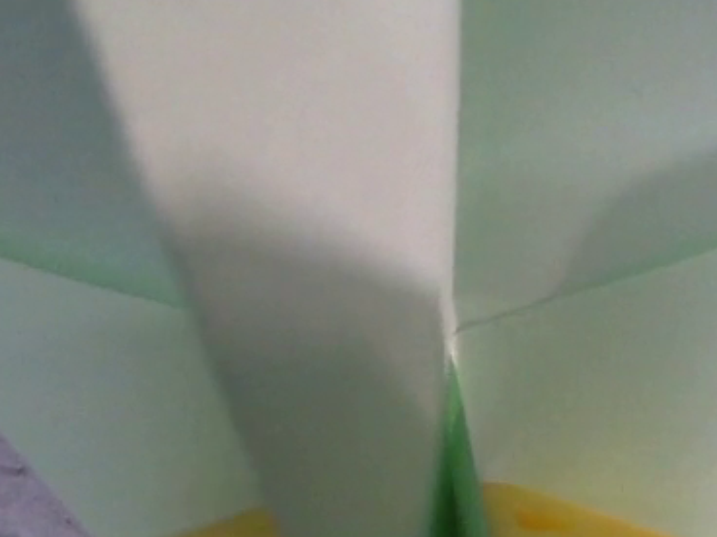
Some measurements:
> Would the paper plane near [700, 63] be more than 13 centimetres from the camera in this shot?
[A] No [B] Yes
A
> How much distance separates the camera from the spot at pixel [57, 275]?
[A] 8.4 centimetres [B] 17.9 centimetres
A
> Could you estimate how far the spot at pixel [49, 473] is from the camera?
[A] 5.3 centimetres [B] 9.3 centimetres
B
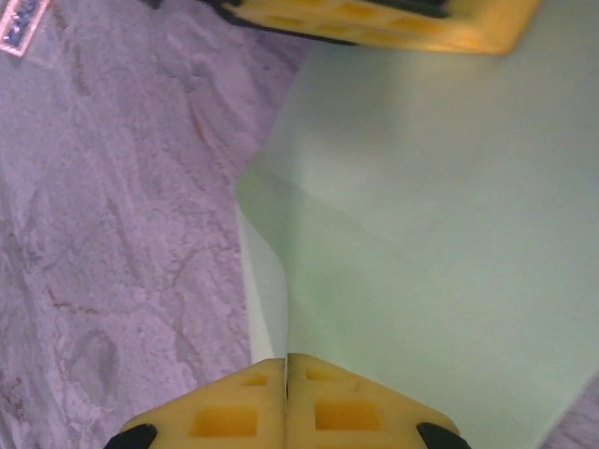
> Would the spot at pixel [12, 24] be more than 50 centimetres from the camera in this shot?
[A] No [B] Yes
A
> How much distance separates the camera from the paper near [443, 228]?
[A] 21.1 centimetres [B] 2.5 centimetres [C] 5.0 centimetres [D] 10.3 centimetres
D
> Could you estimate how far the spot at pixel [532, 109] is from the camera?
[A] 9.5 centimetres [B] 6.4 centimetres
A
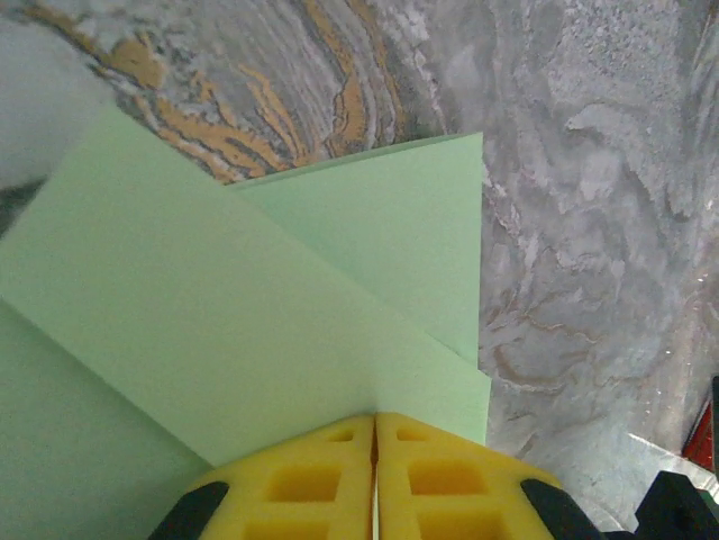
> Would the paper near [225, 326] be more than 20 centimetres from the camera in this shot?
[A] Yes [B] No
B
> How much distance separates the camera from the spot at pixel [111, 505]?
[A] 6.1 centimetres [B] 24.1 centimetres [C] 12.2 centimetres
A
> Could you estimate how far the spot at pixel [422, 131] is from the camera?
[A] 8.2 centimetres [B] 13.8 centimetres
A
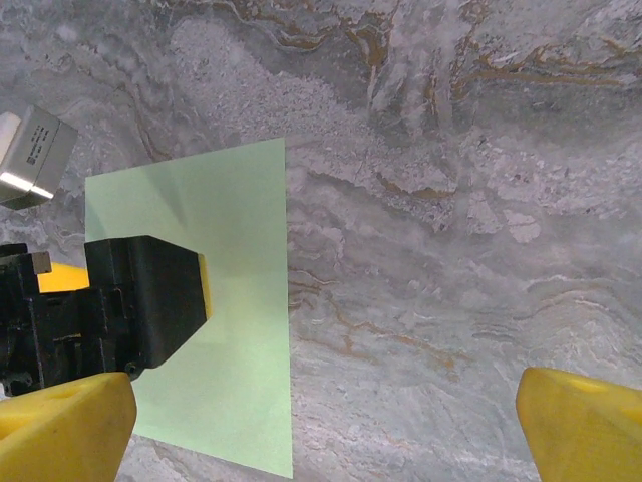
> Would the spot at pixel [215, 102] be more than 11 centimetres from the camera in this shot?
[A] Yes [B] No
A
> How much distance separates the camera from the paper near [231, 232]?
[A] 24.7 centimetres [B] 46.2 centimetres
A
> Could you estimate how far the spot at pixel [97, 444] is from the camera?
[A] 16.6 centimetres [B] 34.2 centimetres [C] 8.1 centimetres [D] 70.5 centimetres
C
